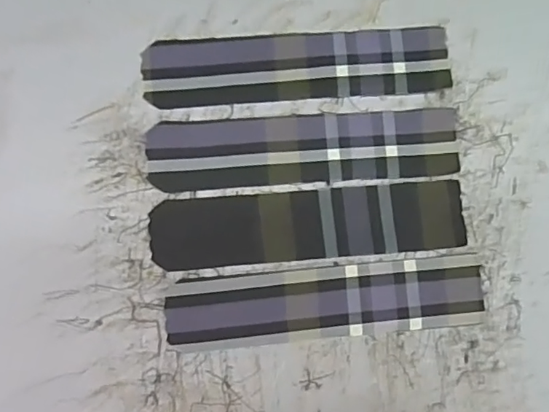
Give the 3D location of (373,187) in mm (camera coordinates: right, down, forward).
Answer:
(46, -8, 252)

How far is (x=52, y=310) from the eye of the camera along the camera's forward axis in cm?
24.1

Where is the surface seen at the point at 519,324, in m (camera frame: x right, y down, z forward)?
(0.113, 0.054, 0.244)

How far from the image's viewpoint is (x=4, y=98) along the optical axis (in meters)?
0.250

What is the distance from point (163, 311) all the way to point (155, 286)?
0.038 ft

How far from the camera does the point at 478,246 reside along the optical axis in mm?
249

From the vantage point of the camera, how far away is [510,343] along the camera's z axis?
24.2 cm

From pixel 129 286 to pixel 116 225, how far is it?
28 mm

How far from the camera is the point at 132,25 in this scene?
0.261 metres

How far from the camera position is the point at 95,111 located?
25.5cm

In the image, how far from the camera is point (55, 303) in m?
0.241

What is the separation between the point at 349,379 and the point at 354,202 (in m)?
0.080

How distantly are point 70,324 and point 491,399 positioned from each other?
0.618 feet

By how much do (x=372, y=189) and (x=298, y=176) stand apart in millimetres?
35

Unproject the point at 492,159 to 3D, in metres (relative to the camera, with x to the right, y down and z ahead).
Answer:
(0.104, -0.022, 0.255)

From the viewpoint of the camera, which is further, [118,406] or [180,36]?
[180,36]

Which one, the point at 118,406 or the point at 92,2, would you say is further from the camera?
the point at 92,2

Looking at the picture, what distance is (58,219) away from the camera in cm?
24.7

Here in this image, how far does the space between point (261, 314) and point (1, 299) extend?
11.1 cm

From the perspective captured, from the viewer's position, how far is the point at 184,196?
25.1 centimetres
